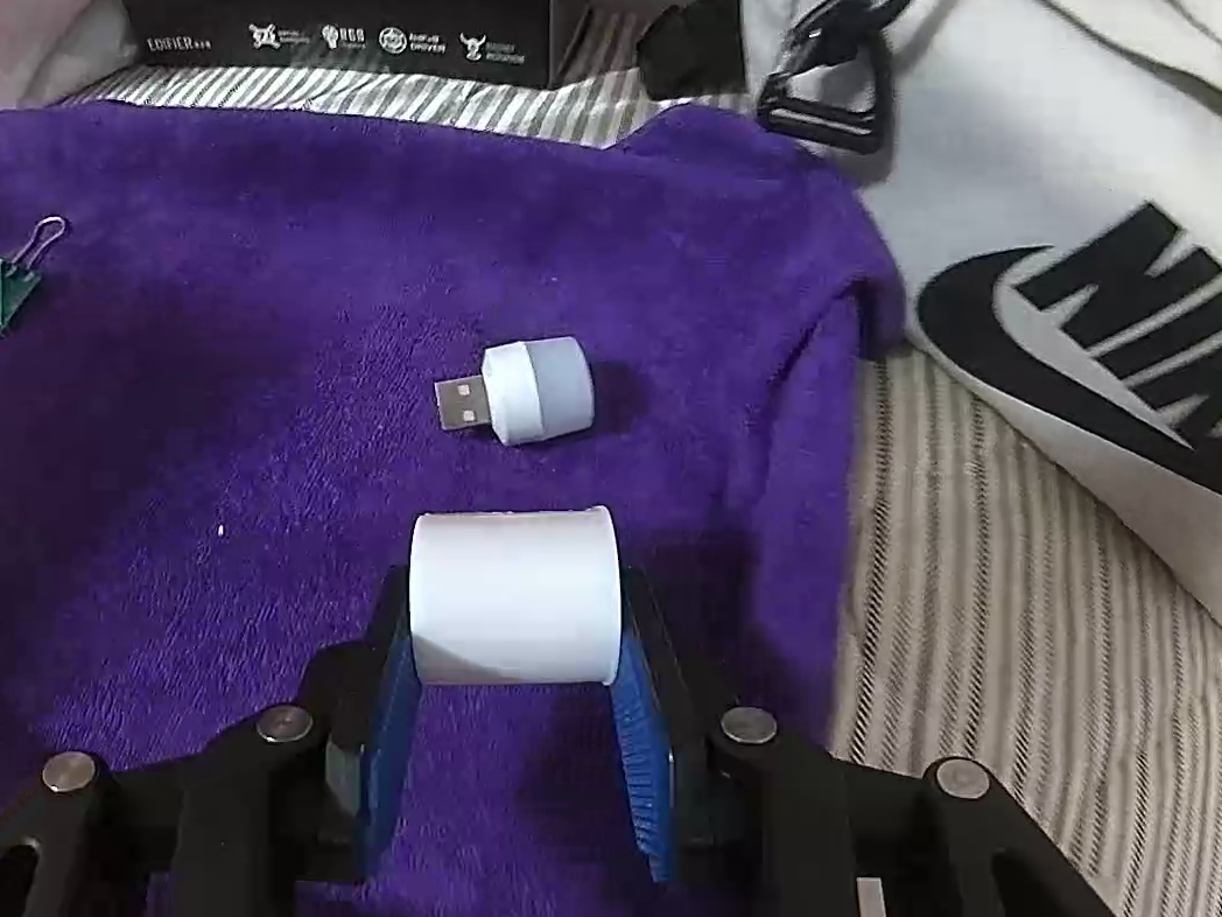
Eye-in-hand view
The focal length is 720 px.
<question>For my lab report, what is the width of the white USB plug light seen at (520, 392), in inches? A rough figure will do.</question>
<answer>1 inch.</answer>
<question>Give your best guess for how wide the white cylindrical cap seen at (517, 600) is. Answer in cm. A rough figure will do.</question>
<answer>3 centimetres.</answer>
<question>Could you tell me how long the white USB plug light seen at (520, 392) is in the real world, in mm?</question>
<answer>36 millimetres.</answer>
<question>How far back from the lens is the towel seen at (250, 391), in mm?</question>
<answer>184 millimetres.</answer>
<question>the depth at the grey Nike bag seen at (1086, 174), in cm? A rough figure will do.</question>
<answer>11 centimetres.</answer>
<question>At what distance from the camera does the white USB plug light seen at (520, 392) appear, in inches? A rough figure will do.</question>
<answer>6 inches.</answer>
